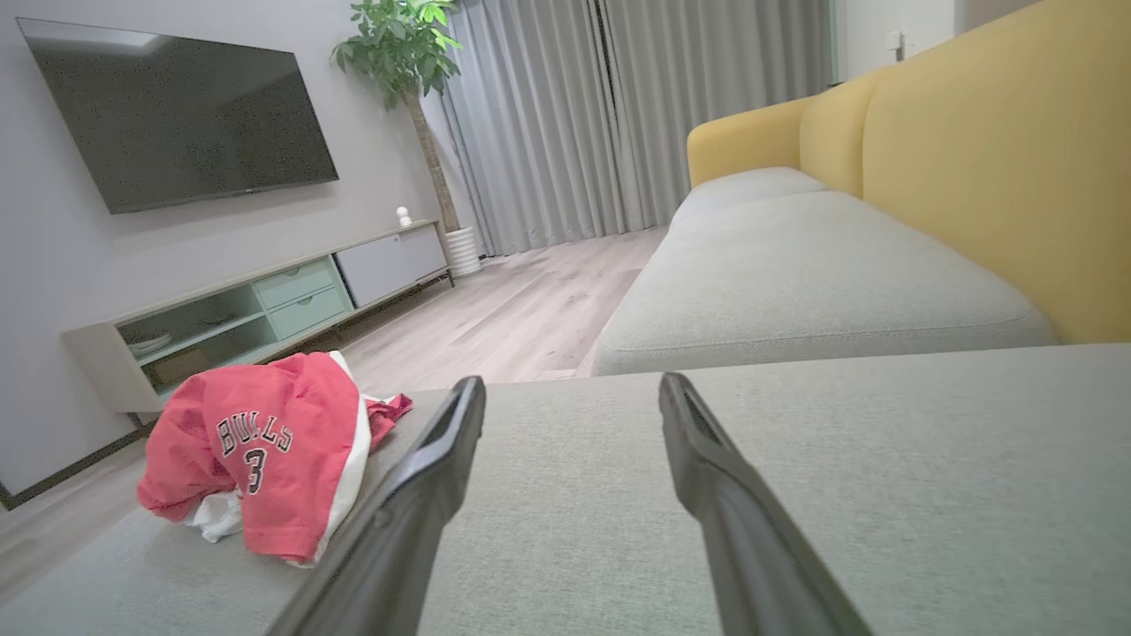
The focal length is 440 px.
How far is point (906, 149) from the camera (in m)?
0.948
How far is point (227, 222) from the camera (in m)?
2.085
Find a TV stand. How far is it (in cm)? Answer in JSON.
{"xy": [265, 309], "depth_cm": 193.9}
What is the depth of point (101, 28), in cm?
158.2
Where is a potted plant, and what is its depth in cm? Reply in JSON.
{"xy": [401, 54], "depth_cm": 280.8}
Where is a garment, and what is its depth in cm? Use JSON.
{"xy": [265, 450], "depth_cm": 31.3}
